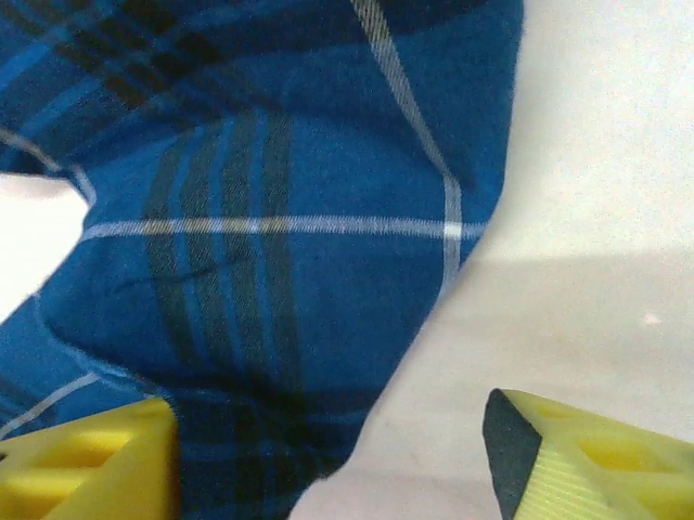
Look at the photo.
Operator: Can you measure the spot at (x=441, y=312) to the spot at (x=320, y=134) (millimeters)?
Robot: 53 mm.
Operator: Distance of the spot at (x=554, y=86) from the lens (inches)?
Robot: 3.4 in.
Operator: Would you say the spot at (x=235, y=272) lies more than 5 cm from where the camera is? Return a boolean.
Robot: True
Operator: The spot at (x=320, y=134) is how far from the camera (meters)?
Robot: 0.100 m.
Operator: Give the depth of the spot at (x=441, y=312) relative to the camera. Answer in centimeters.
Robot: 10.8 cm.
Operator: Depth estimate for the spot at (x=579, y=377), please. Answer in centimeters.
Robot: 10.4 cm.
